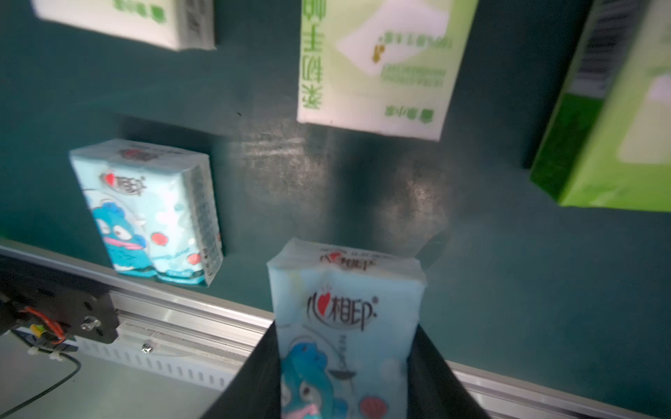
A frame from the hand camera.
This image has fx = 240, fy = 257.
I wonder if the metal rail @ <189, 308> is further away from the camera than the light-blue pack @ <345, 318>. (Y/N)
Y.
